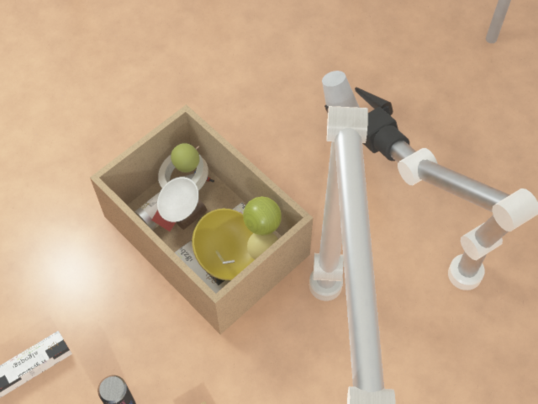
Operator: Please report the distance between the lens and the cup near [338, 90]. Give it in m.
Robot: 1.85
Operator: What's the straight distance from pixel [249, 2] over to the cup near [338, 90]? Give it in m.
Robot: 0.45
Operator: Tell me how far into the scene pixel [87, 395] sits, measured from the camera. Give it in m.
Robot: 1.66
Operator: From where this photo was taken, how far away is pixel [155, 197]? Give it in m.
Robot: 1.81
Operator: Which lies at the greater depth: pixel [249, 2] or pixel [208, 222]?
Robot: pixel [249, 2]
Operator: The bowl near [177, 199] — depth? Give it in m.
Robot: 1.74
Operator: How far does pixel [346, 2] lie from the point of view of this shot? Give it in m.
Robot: 2.15
